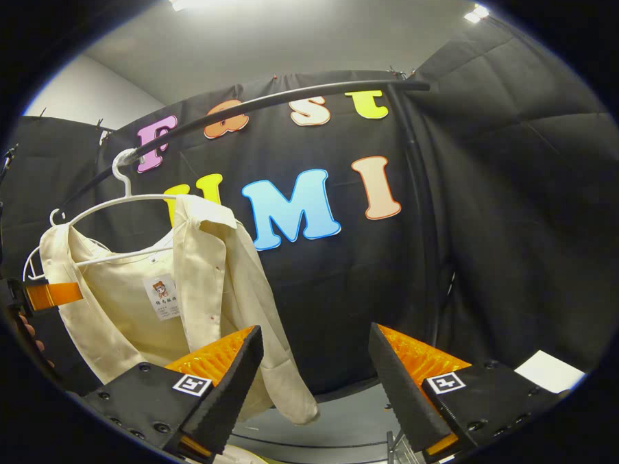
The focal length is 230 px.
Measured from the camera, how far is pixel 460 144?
2.215 ft

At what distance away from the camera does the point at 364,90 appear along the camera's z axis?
0.229 meters

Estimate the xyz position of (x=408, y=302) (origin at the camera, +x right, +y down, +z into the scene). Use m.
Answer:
(0.522, 0.421, 1.013)

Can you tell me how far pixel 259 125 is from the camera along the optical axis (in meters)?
0.913

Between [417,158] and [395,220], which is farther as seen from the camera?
[395,220]

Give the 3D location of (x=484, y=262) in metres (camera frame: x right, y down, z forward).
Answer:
(0.694, 0.135, 0.653)

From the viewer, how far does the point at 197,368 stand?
7.8 cm

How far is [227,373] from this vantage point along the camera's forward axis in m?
0.079

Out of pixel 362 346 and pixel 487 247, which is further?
pixel 362 346

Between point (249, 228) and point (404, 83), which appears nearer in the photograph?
point (404, 83)

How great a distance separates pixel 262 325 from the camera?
1.145 ft

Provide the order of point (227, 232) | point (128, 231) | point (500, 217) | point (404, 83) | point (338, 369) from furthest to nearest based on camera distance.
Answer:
1. point (338, 369)
2. point (128, 231)
3. point (500, 217)
4. point (227, 232)
5. point (404, 83)

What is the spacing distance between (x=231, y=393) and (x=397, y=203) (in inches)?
40.41

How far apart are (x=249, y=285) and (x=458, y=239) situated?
0.913 metres

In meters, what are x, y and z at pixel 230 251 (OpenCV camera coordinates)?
(-0.131, 0.037, 0.346)

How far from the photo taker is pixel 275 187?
2.977ft

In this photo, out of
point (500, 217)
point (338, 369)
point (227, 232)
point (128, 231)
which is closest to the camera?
point (227, 232)

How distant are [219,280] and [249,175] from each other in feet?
2.323

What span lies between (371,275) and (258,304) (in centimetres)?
72.2

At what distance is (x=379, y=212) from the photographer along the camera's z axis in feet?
3.125

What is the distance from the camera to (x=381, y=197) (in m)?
0.951

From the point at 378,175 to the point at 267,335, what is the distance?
0.879 meters

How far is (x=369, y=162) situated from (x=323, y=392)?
1.504 metres
